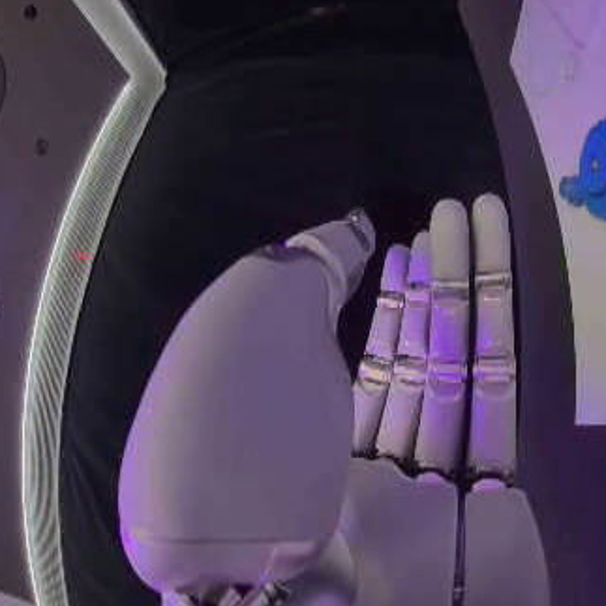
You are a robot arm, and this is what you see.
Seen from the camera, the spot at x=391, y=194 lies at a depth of 62.9 cm.
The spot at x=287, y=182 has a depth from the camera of 78.2 cm.
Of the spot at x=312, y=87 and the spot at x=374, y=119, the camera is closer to the spot at x=374, y=119.
